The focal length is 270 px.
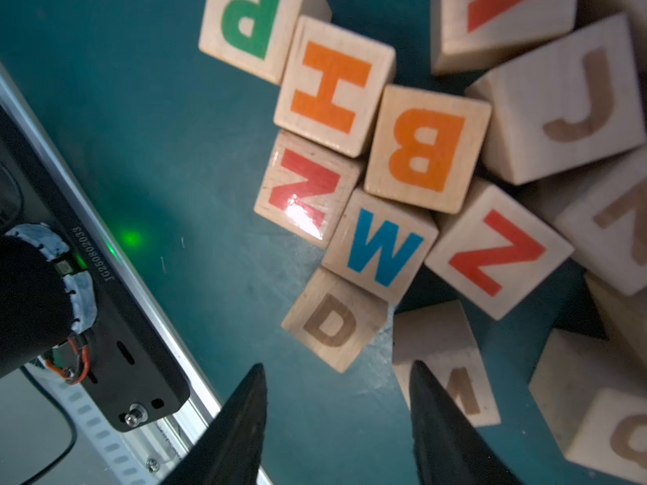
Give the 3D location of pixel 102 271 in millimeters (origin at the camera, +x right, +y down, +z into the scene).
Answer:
(-123, 15, 155)

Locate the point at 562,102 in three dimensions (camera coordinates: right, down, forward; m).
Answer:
(0.061, -0.033, 0.066)

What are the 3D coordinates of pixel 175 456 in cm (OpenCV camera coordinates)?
(-10.2, 13.7, 19.4)

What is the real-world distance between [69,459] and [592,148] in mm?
370

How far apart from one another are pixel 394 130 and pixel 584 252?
0.062 m

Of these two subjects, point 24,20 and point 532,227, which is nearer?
point 532,227

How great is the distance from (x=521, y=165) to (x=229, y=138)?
0.365 feet

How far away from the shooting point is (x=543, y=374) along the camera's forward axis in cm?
11.1

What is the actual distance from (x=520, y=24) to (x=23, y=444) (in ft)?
1.358

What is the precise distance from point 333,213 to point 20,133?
0.591 feet

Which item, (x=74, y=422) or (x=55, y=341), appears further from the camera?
(x=74, y=422)

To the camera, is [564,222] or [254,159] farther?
[254,159]

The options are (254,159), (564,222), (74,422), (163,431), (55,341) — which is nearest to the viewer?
(564,222)

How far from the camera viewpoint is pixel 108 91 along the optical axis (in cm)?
13.2

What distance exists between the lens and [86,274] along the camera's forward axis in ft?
0.488

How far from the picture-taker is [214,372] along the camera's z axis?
16.4 cm

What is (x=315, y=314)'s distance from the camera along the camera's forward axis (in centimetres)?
10.1

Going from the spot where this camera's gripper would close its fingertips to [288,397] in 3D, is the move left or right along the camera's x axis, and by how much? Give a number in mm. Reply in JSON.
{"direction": "left", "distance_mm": 22}

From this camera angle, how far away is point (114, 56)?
0.127 metres

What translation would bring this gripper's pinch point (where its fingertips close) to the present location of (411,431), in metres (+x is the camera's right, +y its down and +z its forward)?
(0.042, 0.042, 0.044)

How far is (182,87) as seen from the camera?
0.399 feet

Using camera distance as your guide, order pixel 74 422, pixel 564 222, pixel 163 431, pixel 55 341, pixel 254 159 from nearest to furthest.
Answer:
pixel 564 222 → pixel 254 159 → pixel 55 341 → pixel 163 431 → pixel 74 422

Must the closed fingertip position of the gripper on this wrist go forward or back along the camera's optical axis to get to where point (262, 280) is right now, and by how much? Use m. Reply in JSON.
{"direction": "forward", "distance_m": 0.042}

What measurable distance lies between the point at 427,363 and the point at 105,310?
170mm

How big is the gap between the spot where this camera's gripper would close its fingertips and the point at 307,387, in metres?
0.061

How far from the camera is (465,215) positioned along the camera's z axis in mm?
81

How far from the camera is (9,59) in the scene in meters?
0.142
